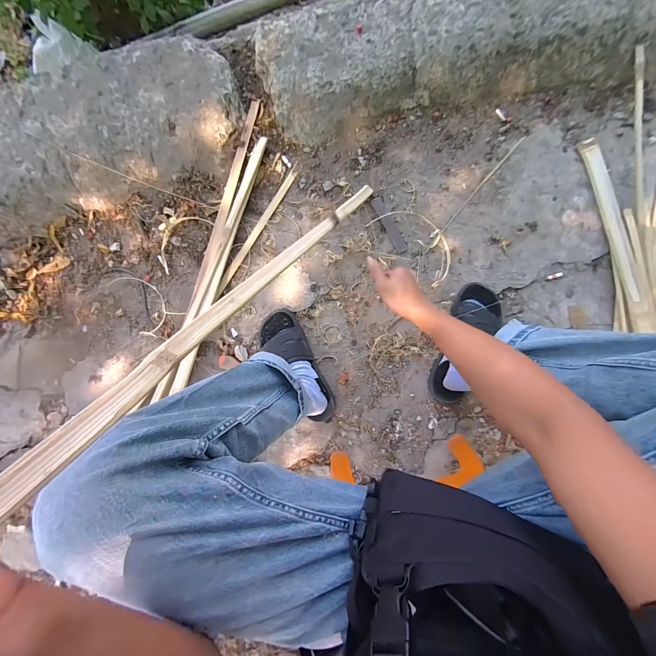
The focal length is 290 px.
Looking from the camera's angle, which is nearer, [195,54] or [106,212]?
[195,54]

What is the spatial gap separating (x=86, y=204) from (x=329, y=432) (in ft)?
2.750

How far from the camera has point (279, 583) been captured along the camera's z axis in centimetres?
29.4

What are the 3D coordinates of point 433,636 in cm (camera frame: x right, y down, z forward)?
(9.5, 27.8, 26.1)

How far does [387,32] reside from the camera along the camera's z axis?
2.102ft

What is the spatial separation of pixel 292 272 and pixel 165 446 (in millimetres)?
515

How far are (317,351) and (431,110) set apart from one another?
654 mm

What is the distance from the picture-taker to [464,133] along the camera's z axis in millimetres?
715

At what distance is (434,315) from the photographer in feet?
1.440

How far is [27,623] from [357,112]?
0.896m

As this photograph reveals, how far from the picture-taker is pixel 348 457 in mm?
691

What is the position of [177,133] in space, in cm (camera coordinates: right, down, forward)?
(-35.7, -46.3, 68.9)

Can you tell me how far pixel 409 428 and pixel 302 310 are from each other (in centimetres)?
38.6

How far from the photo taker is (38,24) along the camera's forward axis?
2.675ft

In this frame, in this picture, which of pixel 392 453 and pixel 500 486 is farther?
pixel 392 453

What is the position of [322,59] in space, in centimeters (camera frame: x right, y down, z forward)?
(-1.2, -60.8, 65.8)

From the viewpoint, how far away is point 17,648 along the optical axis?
0.479 ft

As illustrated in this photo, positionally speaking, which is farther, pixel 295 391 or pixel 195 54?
pixel 195 54

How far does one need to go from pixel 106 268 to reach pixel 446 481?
0.941m

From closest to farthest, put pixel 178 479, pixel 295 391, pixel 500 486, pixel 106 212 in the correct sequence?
pixel 178 479
pixel 500 486
pixel 295 391
pixel 106 212

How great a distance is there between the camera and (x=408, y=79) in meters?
0.668

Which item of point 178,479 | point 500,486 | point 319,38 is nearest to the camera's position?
point 178,479

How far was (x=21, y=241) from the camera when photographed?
0.735 m
